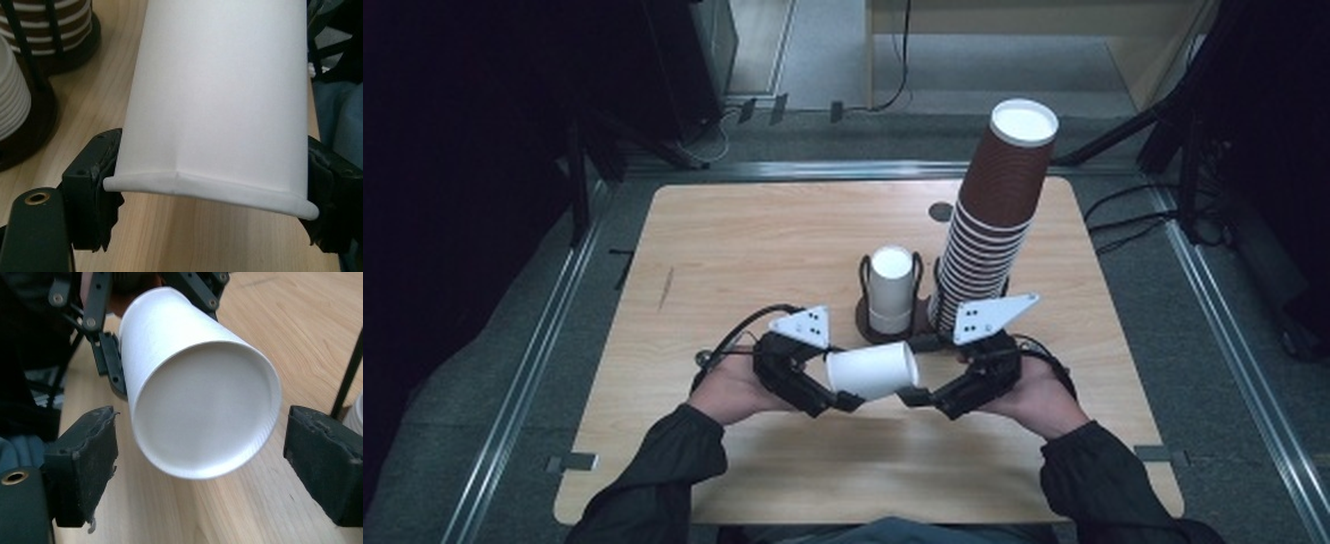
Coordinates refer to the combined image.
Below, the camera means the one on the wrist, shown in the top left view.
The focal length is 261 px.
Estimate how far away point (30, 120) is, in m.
0.20
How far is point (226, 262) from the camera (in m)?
0.18
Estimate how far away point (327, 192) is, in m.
0.08
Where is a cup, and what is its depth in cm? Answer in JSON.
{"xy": [218, 102], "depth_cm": 6.8}
